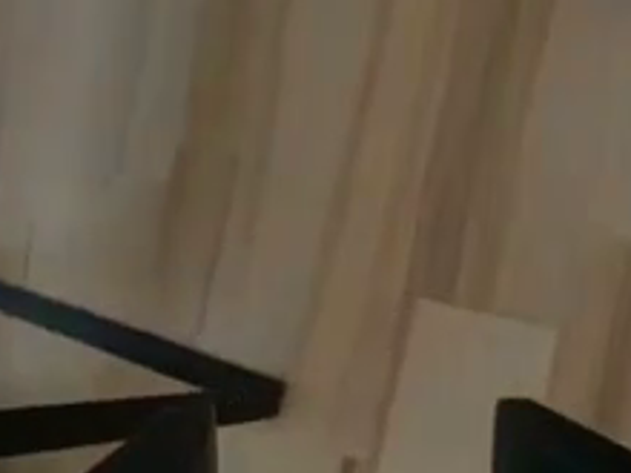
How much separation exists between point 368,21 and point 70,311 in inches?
5.87

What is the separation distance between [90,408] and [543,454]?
166mm

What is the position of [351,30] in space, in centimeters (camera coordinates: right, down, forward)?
(1.0, -6.2, 28.7)

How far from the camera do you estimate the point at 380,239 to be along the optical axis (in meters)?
0.276

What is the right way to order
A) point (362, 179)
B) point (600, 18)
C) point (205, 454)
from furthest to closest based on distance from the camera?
point (362, 179) > point (600, 18) > point (205, 454)

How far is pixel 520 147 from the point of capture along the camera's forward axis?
257 mm

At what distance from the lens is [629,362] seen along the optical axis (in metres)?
0.239

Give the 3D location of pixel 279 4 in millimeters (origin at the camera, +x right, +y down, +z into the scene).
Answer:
(-12, -74, 301)

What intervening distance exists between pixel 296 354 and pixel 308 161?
2.35 inches

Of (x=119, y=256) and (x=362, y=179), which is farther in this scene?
(x=119, y=256)

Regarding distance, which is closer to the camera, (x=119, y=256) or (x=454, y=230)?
(x=454, y=230)

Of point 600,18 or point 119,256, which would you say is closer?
point 600,18

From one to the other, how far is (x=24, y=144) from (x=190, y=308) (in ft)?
0.335

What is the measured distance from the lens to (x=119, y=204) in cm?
32.9

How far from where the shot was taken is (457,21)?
0.884 ft

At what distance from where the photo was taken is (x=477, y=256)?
26.1 cm

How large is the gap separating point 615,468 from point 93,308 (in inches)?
10.62

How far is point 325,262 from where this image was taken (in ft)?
0.936

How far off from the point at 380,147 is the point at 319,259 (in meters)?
0.039

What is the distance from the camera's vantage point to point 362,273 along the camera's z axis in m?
0.279

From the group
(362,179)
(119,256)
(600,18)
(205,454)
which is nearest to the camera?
(205,454)

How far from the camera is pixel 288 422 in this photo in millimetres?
288

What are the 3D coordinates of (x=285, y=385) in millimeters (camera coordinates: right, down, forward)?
(-10, 47, 289)
